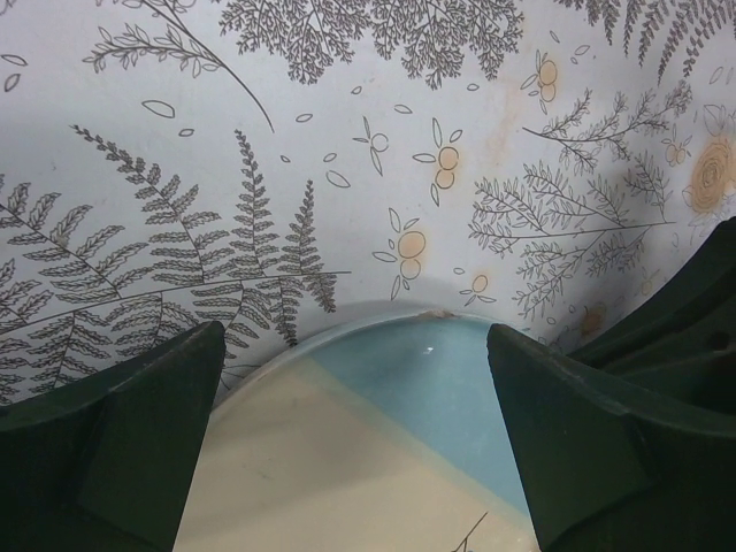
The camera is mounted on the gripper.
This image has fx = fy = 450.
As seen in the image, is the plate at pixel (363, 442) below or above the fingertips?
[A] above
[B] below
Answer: B
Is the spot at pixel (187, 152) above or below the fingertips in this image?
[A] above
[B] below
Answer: A
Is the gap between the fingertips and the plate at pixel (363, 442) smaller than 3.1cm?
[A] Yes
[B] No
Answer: B
